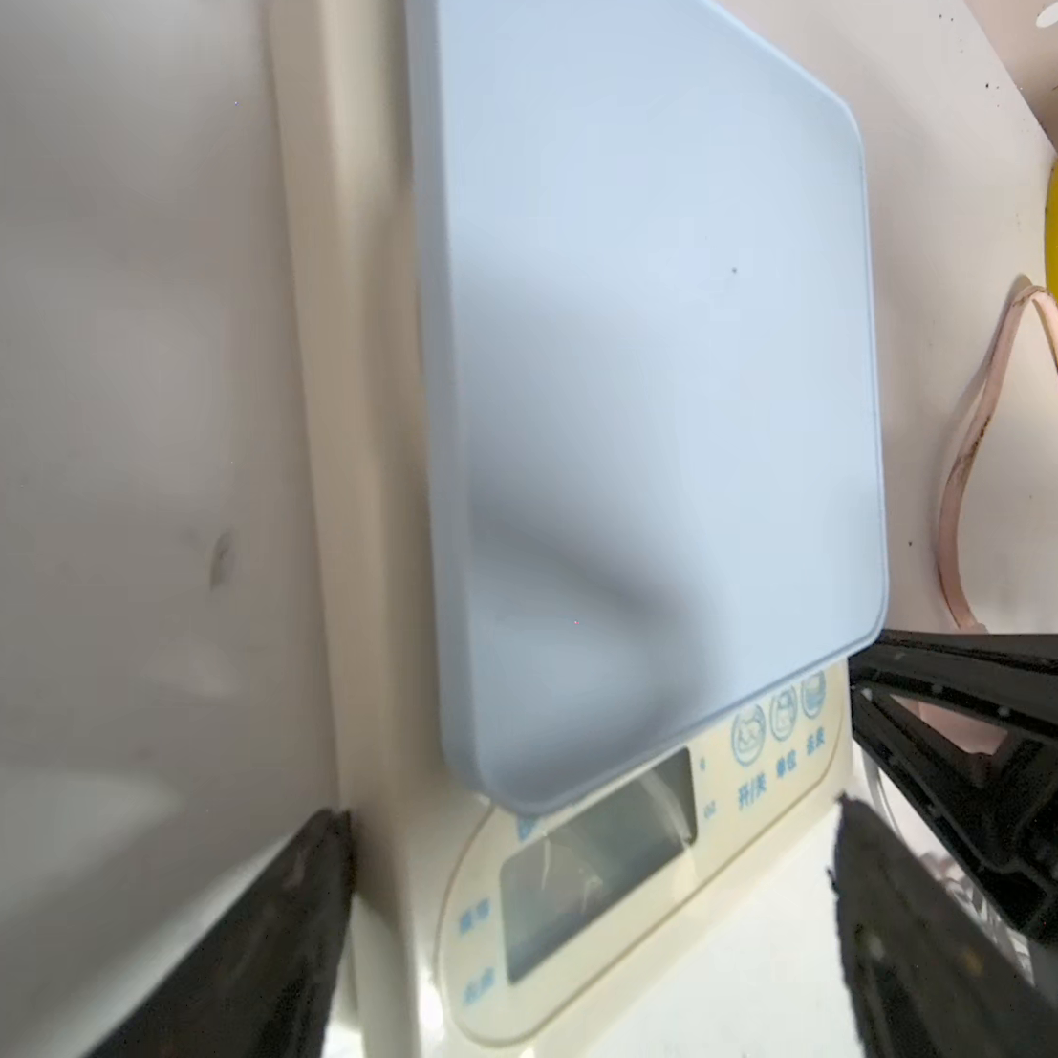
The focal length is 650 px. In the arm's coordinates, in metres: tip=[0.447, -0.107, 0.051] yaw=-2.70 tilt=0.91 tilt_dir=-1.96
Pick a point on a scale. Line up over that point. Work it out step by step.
Scale: pixel (487, 968)
Spot straight below the gripper: (538, 814)
Gap right in the image ≈ -0.009 m
Gap up in the image ≈ -0.018 m
Image right, in the arm's axes = (cos(yaw), sin(yaw)) = (cos(-2.70), sin(-2.70)) = (-0.904, -0.427)
Image up, in the arm's axes = (-sin(yaw), cos(yaw)) = (0.427, -0.904)
Move = gap right × image right + gap up × image up = -0.009 × (-0.904, -0.427) + (-0.018) × (0.427, -0.904) = (0.000, 0.020) m
Goal = tip + move = (0.447, -0.107) + (0.000, 0.020) = (0.447, -0.087) m
Length of the move = √(0.000² + 0.020²) = 0.02000 m
Lined up already (within 0.02 m)? 0.02000 ≥ 0.02, so no
